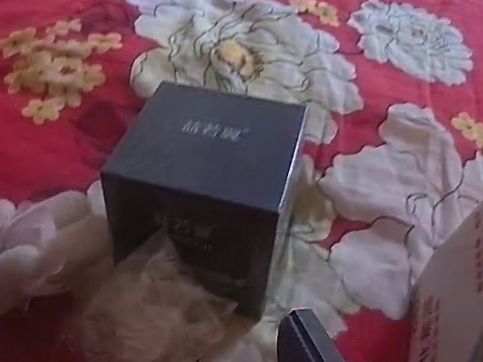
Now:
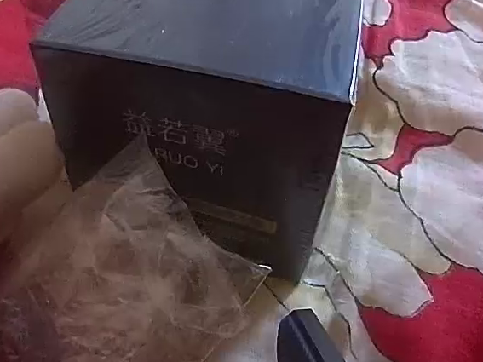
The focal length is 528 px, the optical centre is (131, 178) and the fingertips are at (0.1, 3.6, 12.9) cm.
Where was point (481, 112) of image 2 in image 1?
[394, 205]
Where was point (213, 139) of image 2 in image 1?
[205, 230]
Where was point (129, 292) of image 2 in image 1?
[157, 316]
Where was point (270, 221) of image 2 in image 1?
[241, 279]
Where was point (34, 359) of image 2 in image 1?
[101, 354]
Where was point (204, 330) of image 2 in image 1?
[199, 338]
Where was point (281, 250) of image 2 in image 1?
[248, 296]
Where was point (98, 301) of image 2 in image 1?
[139, 320]
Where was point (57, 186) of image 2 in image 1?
[108, 256]
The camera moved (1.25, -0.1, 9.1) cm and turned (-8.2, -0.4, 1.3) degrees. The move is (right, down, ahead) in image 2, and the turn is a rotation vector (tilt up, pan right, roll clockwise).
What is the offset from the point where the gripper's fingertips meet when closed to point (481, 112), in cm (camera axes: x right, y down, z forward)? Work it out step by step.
Same point in image 1: (394, 205)
Lens distortion: too large to triangulate
Depth ≈ 16.3 cm
Right of the camera ≈ 13.0 cm
Down from the camera ≈ -2.5 cm
From the fingertips = (right, down, depth) − fingertips = (13.0, -2.5, 16.3) − (0.1, 3.6, 12.9) = (12.9, -6.1, 3.4) cm
Would the fingertips close on that exact spot? no
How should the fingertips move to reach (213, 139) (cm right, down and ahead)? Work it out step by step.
Same point in image 1: (205, 230)
Lens distortion: small
Corrected for the turn = (205, 230) rotated by (8.2, 0.4, -1.3) degrees = (209, 153)
Disparity in y = 153 − 139 = 14 px
Pixels from centre = 153 − 178 = -25 px
Depth = (focal length × move down − pixels from centre × move ahead) ÷ disparity = (528 × (-0.1) − (-25) × 9.1) ÷ 14 = (-52.8 − (-227.5)) ÷ 14 = 174.7 ÷ 14 = 12.5 cm
Right of the camera = (x − centre x) × depth ÷ focal length = (213 − 131) × 12.5 ÷ 528 = 1.9 cm
Down from the camera = (y − centre y) × depth ÷ focal length = (139 − 178) × 12.5 ÷ 528 = -0.9 cm
From the fingertips = (right, down, depth) − fingertips = (1.9, -0.9, 12.5) − (0.1, 3.6, 12.9) = (1.8, -4.5, -0.4) cm
Would the fingertips close on that exact spot? no
